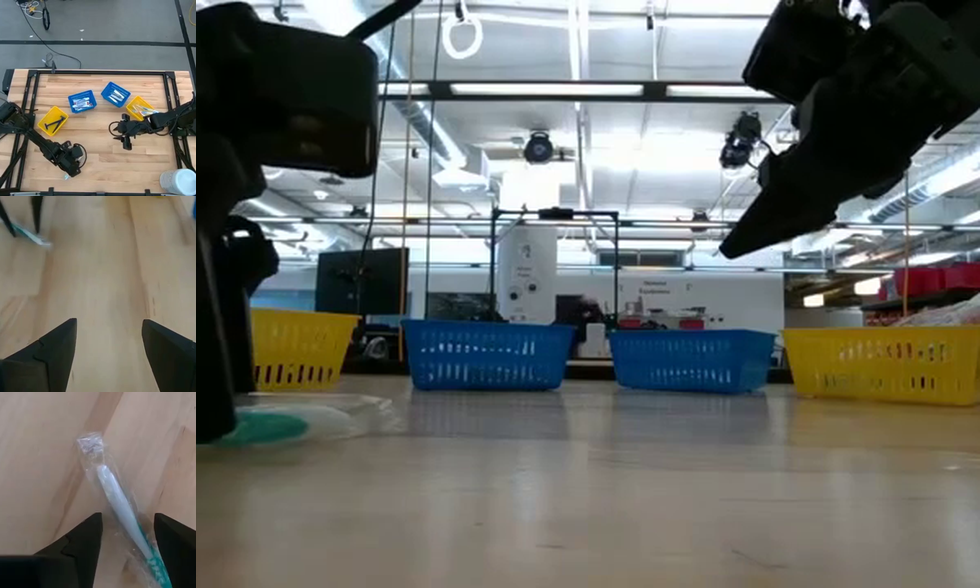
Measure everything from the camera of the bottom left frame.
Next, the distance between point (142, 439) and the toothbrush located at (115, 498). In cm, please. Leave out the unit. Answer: 4.0
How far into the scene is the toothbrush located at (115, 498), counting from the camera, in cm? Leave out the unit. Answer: 9.8
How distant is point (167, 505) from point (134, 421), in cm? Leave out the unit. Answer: 5.4
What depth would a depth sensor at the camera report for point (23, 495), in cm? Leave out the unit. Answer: 9.8
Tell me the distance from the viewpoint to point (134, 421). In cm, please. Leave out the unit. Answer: 10.5
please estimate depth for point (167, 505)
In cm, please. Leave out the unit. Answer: 10.4
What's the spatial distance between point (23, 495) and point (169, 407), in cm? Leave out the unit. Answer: 10.1
